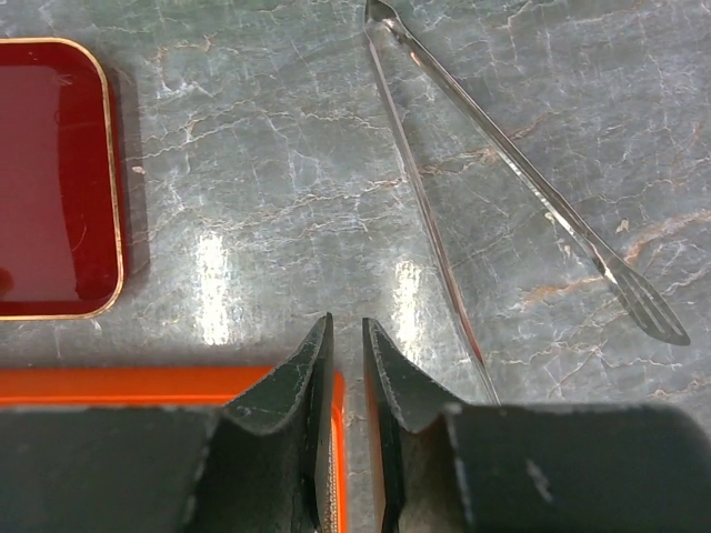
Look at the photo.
(1) Find the distance between pixel [207, 312] and pixel [56, 275]. Give it in centimetres.
Solution: I'd say 10.2 cm.
(2) For the log: distance between pixel [444, 22] and pixel [293, 49] in centimetres?
Solution: Roughly 9.5 cm in a straight line.
(3) Can you tell how far pixel [56, 275] is from the camera in centimetres?
Solution: Around 28.4 cm.
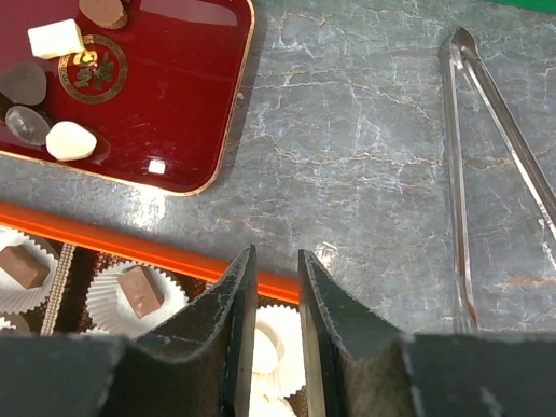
(4) Find the distance between pixel [307, 291] and pixel [108, 112]. Give it in centimetres.
Solution: I'd say 28.0 cm.
(5) For the log: distance between pixel [426, 193] and pixel [510, 64] in centimetres?
Solution: Roughly 12.7 cm in a straight line.
(6) Can you tell how far pixel [88, 11] is from the camera in centimetres?
Solution: Around 31.7 cm.
